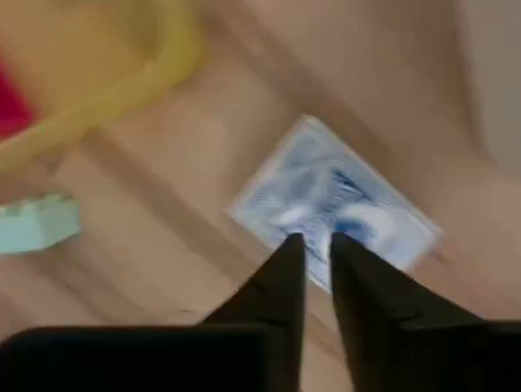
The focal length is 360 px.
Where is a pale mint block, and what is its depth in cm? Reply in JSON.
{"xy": [32, 222], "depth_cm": 19.2}
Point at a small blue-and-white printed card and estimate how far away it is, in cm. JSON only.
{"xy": [332, 207], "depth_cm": 20.6}
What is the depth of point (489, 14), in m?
0.178
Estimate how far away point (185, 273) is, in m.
0.219
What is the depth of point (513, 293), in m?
0.211
